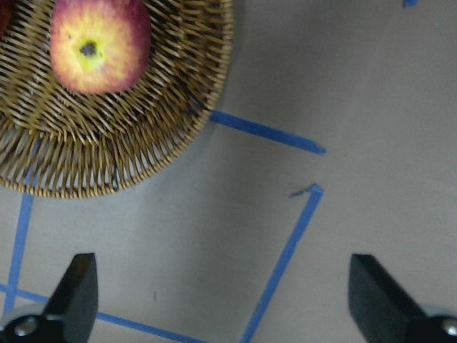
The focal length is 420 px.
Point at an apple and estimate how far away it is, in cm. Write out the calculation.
Location: (101, 31)
Edge pixels: (51, 37), (150, 37)
Span in pixels = 150 − 51 = 99 px
True span ≈ 6.1 cm
Depth = focal length × true span / span in pixels = 420 × 6.1 / 99 = 25.9 cm
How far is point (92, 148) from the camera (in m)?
0.341
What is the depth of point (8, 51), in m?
0.326
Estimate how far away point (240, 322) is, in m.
0.448
